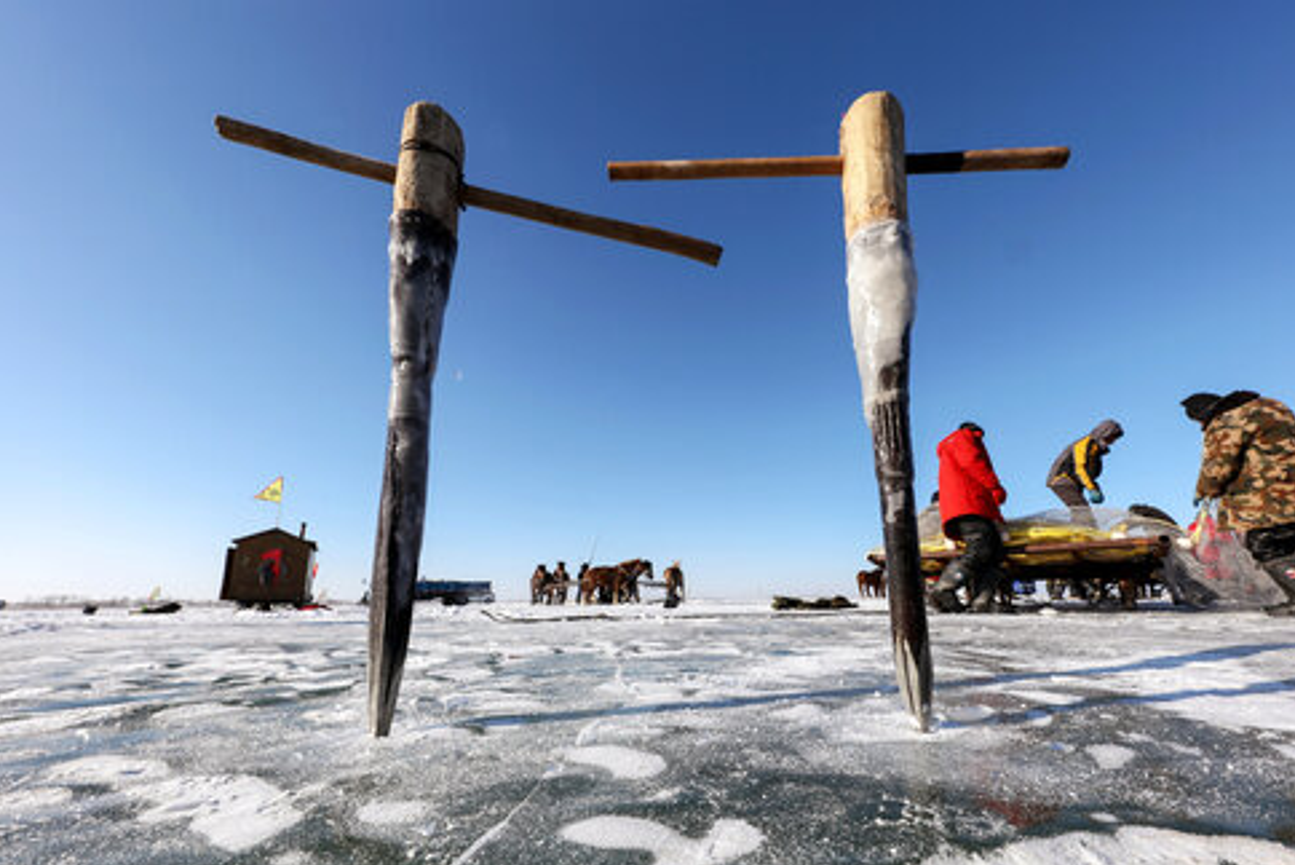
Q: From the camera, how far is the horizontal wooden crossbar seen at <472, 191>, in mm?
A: 1268 mm.
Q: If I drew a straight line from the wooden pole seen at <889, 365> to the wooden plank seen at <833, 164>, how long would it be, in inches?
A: 18.5 in.
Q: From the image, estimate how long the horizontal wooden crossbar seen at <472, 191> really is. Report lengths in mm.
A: 962 mm.
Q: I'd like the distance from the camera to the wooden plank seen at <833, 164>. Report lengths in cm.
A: 123.2 cm.
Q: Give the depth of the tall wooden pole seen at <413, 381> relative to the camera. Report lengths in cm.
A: 104.2 cm.
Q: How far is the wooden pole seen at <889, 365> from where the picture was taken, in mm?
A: 1011 mm.
